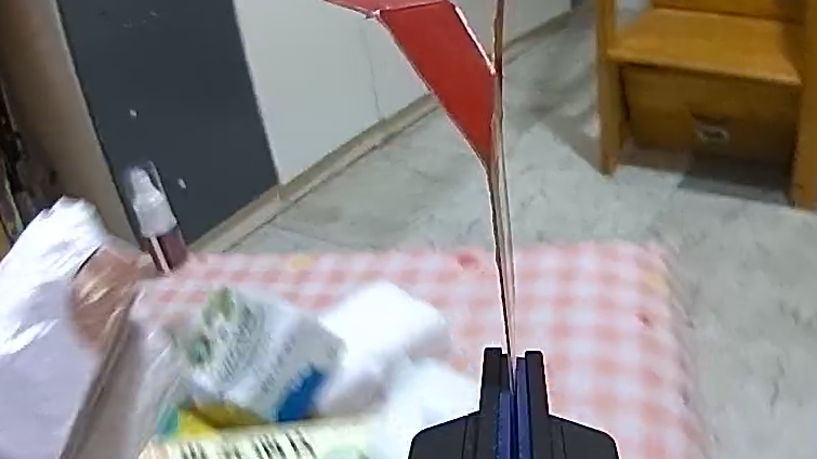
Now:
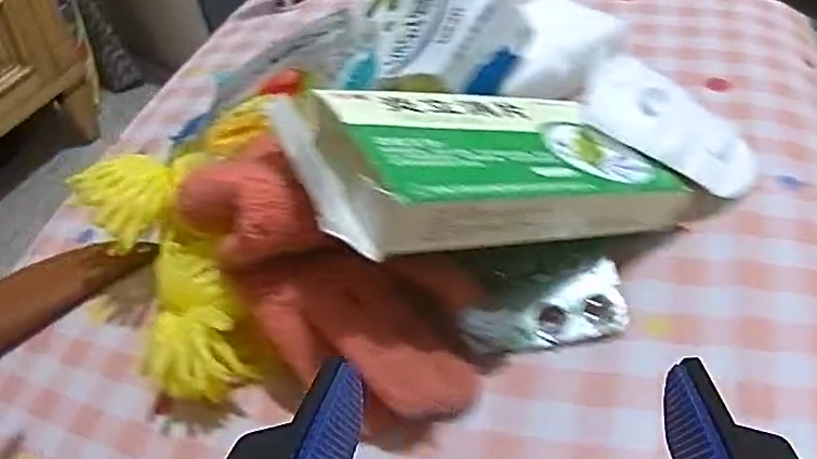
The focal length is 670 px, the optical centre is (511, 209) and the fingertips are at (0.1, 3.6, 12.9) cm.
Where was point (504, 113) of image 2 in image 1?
[294, 453]
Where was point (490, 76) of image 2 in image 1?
[300, 396]
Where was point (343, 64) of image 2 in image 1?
[169, 391]
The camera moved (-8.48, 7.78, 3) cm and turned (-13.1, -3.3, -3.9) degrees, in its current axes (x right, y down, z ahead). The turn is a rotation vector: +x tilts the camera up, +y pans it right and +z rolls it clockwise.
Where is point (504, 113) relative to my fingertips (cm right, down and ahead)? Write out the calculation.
In image 1: (294, 453)
Lens distortion: too large to triangulate
Estimated depth ≈ 27.1 cm
Right of the camera = (x - centre x) · depth / focal length = (504 - 511) · 27.1 / 670 = -0.3 cm
Down from the camera = (y - centre y) · depth / focal length = (113 - 209) · 27.1 / 670 = -3.9 cm
From the fingertips = (right, down, depth) - fingertips = (-0.3, -3.9, 27.1) - (0.1, 3.6, 12.9) = (-0.4, -7.5, 14.2) cm
Between the fingers? no
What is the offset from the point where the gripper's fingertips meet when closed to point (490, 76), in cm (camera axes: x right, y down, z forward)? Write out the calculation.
In image 1: (300, 396)
Lens distortion: too large to triangulate
Estimated depth ≈ 32.0 cm
Right of the camera = (x - centre x) · depth / focal length = (490 - 511) · 32.0 / 670 = -1.0 cm
Down from the camera = (y - centre y) · depth / focal length = (76 - 209) · 32.0 / 670 = -6.4 cm
From the fingertips = (right, down, depth) - fingertips = (-1.0, -6.4, 32.0) - (0.1, 3.6, 12.9) = (-1.1, -10.0, 19.1) cm
Between the fingers? no
